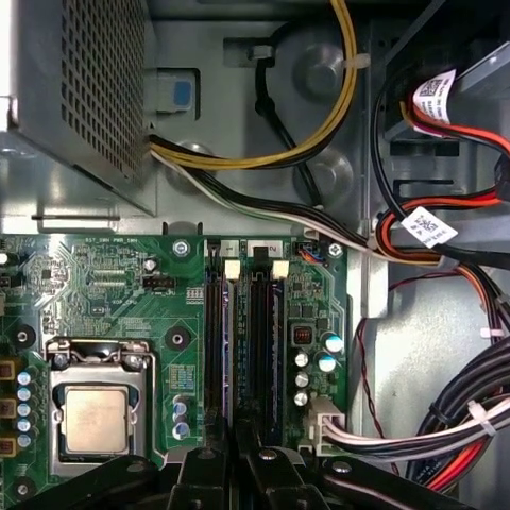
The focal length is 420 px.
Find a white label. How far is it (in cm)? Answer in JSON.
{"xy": [422, 223], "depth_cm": 12.8}
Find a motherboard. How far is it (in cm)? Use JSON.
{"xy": [30, 360], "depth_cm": 20.2}
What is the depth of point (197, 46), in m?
0.21
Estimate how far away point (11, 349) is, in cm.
20.3
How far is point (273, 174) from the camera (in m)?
0.21
